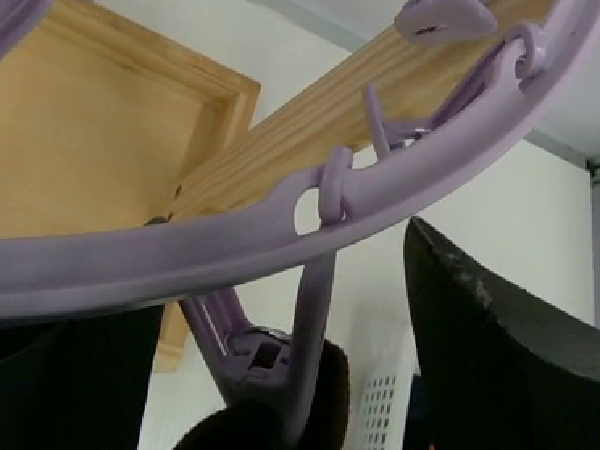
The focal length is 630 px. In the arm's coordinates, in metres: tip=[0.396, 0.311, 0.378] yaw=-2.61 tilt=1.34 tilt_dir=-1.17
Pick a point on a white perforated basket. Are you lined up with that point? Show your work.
White perforated basket: at (381, 425)
Going straight down, the gripper lands at: (284, 226)
Offset right in the image ≈ 0.233 m
Offset up in the image ≈ -0.041 m
Image right, in the arm's axes = (cos(yaw), sin(yaw)) = (cos(-2.61), sin(-2.61)) = (-0.862, -0.507)
Image up, in the arm's axes = (-sin(yaw), cos(yaw)) = (0.507, -0.862)
Move = offset right × image right + offset up × image up = 0.233 × (-0.862, -0.507) + (-0.041) × (0.507, -0.862) = (-0.222, -0.083) m
Goal = tip + move = (0.396, 0.311) + (-0.222, -0.083) = (0.174, 0.228) m
Distance to move = √((-0.222)² + (-0.083)²) = 0.237 m
Lined up (within 0.02 m)? 0.237 ≥ 0.02, so no
